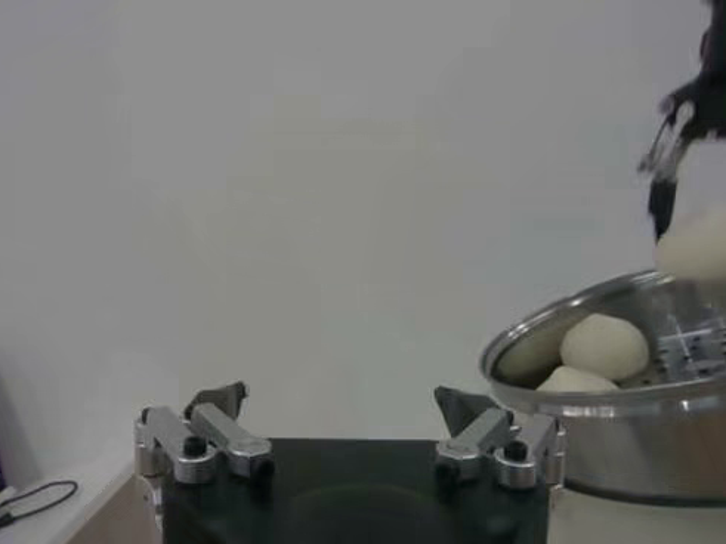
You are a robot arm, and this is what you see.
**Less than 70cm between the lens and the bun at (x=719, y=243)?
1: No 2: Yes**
2

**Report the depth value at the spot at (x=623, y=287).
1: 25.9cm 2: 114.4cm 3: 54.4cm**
3

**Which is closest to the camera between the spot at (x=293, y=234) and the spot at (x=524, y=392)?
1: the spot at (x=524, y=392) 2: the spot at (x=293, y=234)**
1

